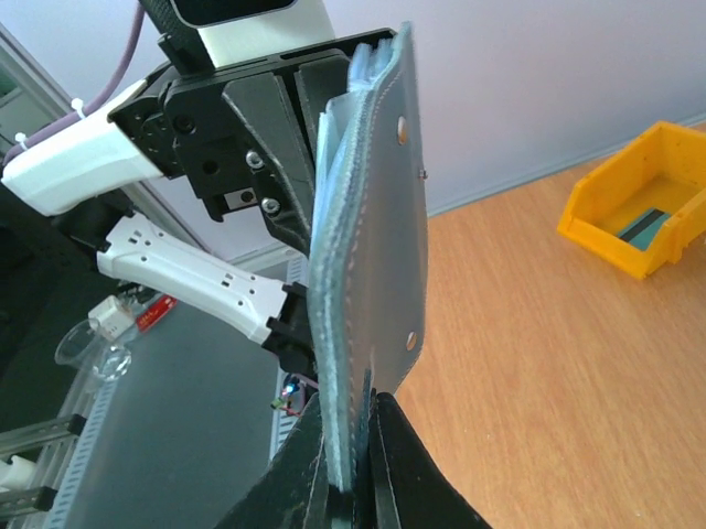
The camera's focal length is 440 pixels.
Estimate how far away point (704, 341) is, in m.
0.427
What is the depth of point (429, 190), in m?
0.763
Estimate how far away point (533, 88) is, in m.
0.641
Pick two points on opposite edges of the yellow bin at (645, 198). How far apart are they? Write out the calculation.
True span ≈ 13.0 cm
Opposite edges: (608, 160), (693, 241)
Span in the image = √((693 − 608)² + (241 − 160)²) = 117 px
